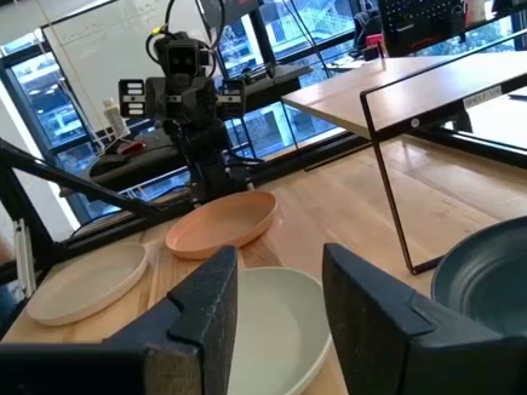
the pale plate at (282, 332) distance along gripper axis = 20.0 cm
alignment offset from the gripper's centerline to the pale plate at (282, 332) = 2.6 cm right / 19.3 cm down
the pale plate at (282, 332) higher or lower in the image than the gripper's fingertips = lower
